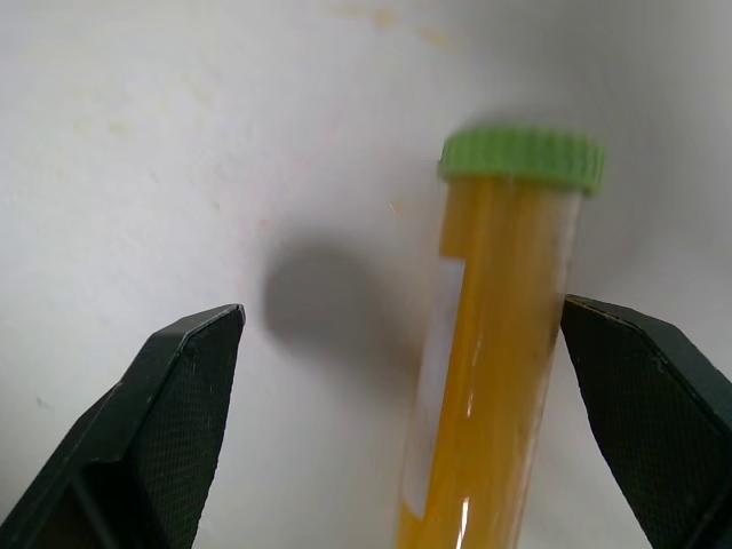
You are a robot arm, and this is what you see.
how far apart the green-capped yellow tube near (x=492, y=344) and point (x=256, y=48)
Use a full sentence.
Measured in 3D, the distance from the green-capped yellow tube near (x=492, y=344) to point (x=256, y=48) is 87mm.

How much deeper does point (x=198, y=63) sit in the image than the green-capped yellow tube near (x=492, y=344)? Use a full sentence.
From the viewpoint, point (x=198, y=63) is farther than the green-capped yellow tube near (x=492, y=344) by approximately 24mm.

What distance is point (x=412, y=40) from the camera at? Use a full sentence.
From the viewpoint of this photo, point (x=412, y=40) is 108mm away.

Would you say point (x=477, y=484) or point (x=168, y=530) is farther from the camera? Use a full sentence.
Of point (x=477, y=484) and point (x=168, y=530), the one sitting further away is point (x=477, y=484).

So how far away from us is point (x=227, y=236) in this picture? Use a full sentence.
From the viewpoint of this photo, point (x=227, y=236) is 115mm away.

Is it point (x=256, y=48) or point (x=698, y=376) that's closer to the camera? Use a full sentence.
Of point (x=256, y=48) and point (x=698, y=376), nearest the camera position is point (x=698, y=376).

I'd like to know the distance between point (x=477, y=484) and point (x=168, y=530). Use a full sentence.
Point (x=477, y=484) and point (x=168, y=530) are 56mm apart.

